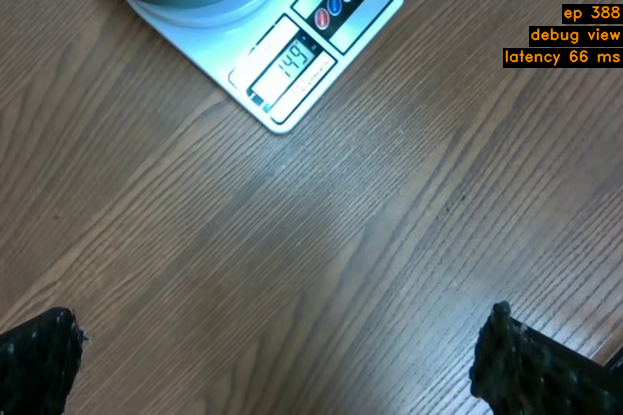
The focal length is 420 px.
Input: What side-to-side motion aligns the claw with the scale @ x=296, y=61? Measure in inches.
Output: 0.4 inches to the right
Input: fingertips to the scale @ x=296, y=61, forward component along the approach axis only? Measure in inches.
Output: approx. 10.2 inches
